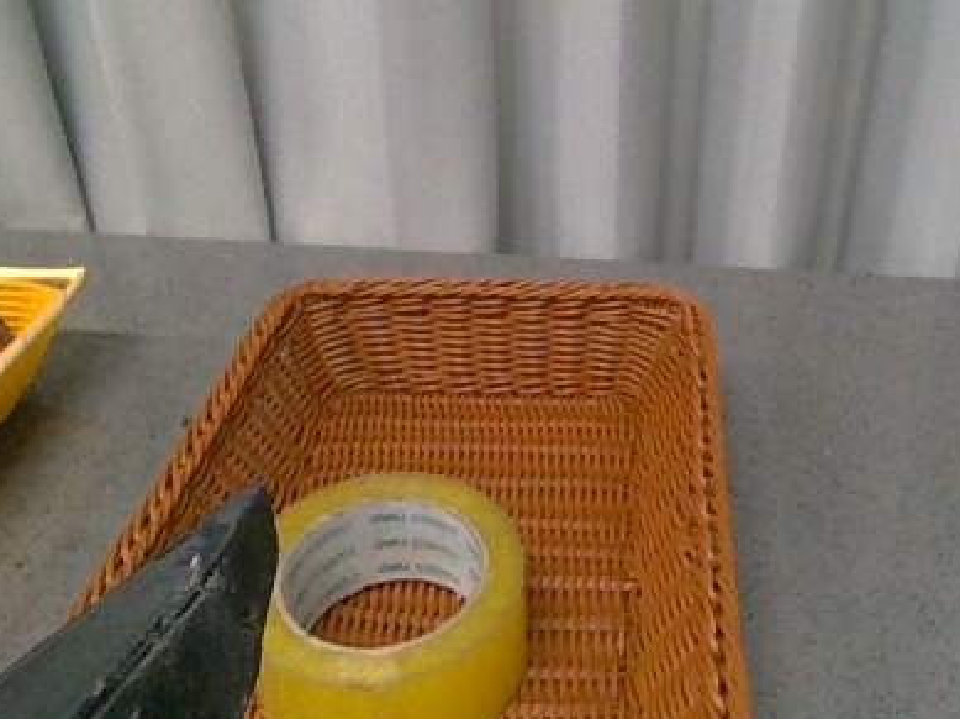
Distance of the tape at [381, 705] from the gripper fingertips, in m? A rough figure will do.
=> Something like 0.28 m.
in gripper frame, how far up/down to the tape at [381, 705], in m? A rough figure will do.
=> Shift 0.22 m down.
